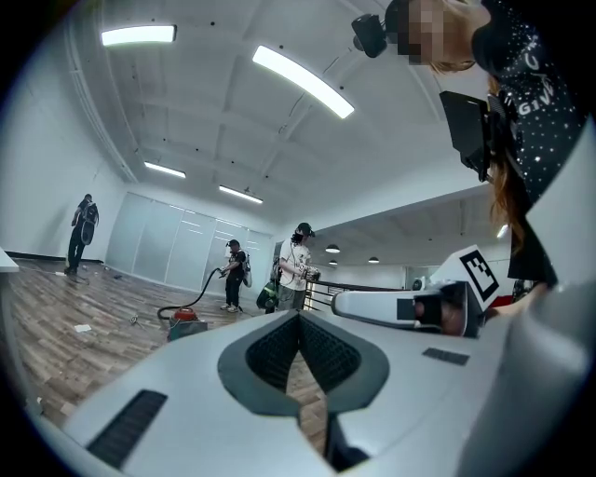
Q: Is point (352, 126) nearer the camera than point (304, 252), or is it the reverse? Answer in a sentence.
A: The nearer one is point (304, 252).
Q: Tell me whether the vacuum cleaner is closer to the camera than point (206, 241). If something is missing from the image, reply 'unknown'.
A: yes
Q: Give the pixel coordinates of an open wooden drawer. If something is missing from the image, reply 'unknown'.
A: unknown
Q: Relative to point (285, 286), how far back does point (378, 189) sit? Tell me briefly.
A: 0.76 m behind.
